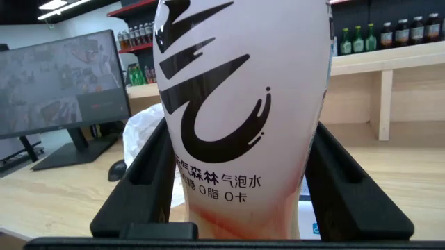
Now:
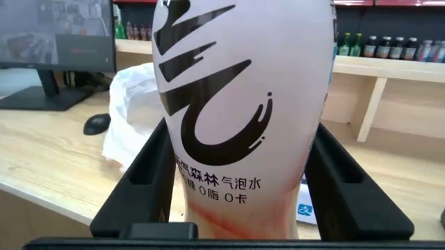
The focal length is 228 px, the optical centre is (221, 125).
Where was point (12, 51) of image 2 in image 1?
[46, 117]
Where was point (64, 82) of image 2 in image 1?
[91, 135]
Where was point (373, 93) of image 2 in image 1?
[382, 87]
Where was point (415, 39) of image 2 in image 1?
[436, 14]
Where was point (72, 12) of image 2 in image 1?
[87, 74]
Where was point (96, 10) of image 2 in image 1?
[107, 68]
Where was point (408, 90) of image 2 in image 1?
[425, 75]
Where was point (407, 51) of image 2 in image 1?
[430, 29]
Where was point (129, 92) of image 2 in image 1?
[142, 135]
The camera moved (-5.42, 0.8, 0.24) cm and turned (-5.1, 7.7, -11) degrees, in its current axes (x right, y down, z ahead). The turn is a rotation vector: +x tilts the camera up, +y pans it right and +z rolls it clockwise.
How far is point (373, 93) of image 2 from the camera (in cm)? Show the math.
Match in image 1: (382, 87)
Lens distortion: small
Without the rotation = (382, 87) rotated by (5.1, -7.7, 11) degrees = (347, 97)
Parallax in x = 347 - 373 = -26 px
Pixels from centre = 347 - 221 = 126 px
Depth = (focal length × move right - pixels from centre × move ahead) / parallax = (228 × (-5.42) - 126 × 0.24) / (-26) = (-1235.76 - 30.24) / (-26) = -1266 / (-26) = 48.7 cm
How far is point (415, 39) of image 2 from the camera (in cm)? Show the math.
Match in image 1: (436, 14)
Lens distortion: small
Without the rotation = (436, 14) rotated by (5.1, -7.7, 11) degrees = (408, 40)
Parallax in x = 408 - 415 = -7 px, too small to triangulate
Estimated depth ≈ 163.6 cm
